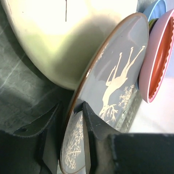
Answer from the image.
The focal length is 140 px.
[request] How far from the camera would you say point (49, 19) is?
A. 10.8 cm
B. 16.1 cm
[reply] A. 10.8 cm
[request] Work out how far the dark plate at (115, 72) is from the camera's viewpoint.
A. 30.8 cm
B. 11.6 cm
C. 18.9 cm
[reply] C. 18.9 cm
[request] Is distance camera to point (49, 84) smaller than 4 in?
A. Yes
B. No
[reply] B. No
